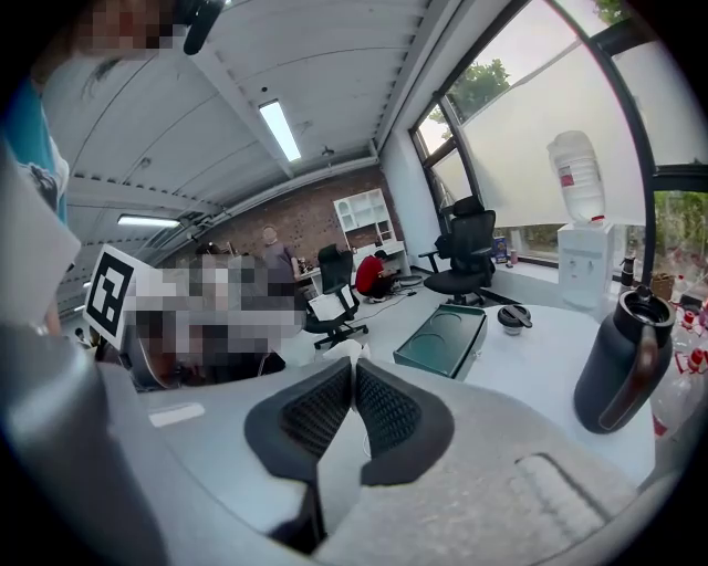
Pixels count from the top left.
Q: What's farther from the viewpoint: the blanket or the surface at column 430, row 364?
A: Blanket not visible.
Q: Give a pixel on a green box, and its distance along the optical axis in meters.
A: column 445, row 341, 0.35 m
